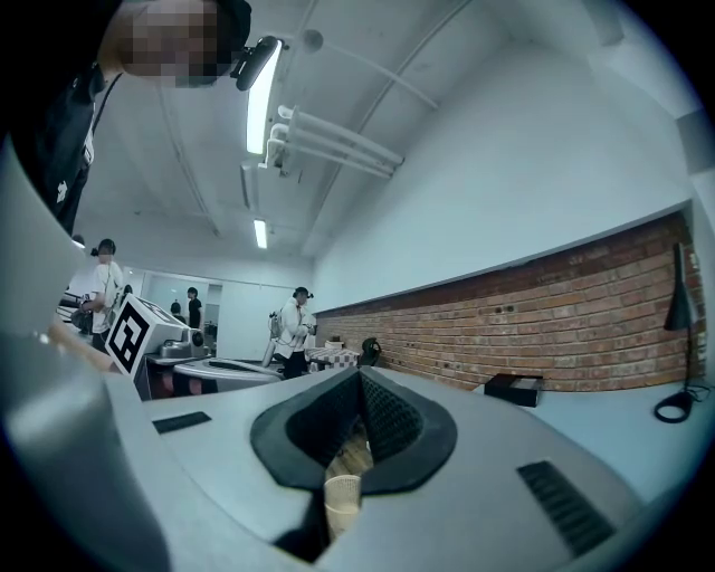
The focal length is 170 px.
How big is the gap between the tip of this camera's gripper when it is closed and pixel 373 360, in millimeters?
1426

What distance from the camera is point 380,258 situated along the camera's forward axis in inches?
69.66

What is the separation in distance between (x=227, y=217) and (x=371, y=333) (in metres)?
4.05

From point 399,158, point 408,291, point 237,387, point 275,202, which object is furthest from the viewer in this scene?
point 275,202

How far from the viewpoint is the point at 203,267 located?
350.3cm

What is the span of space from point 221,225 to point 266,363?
12.229 ft

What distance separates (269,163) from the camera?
5.028 ft

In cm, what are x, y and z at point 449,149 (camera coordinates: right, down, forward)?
(71.8, -104.6, 101.1)

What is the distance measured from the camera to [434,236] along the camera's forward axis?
1147mm

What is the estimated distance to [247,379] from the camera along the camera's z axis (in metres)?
0.12

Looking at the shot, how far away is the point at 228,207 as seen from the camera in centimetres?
290.6

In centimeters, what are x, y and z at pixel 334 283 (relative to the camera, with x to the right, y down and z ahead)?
(-42.2, 0.6, 305.7)

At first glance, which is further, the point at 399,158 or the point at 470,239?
the point at 399,158

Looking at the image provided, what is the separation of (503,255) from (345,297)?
2.06 metres

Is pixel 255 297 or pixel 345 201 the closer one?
pixel 345 201

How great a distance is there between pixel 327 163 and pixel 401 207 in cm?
142.5

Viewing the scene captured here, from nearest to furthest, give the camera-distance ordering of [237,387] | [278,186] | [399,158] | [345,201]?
[237,387] < [399,158] < [278,186] < [345,201]

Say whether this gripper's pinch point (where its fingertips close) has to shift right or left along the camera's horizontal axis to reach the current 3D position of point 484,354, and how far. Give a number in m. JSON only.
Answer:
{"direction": "right", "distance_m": 0.768}

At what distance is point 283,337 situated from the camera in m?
2.05

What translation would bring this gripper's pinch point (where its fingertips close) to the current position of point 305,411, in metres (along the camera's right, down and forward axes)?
(-0.014, -0.002, -0.051)

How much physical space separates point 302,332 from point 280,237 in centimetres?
288.5

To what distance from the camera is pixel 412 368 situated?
132.6 cm

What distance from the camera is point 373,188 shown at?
6.860 feet

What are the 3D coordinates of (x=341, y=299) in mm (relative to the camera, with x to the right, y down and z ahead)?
(-262, 274, 2674)

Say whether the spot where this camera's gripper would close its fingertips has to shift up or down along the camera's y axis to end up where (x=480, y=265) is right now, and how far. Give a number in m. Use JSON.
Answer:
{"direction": "up", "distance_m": 0.151}

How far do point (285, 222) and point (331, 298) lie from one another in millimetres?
1972
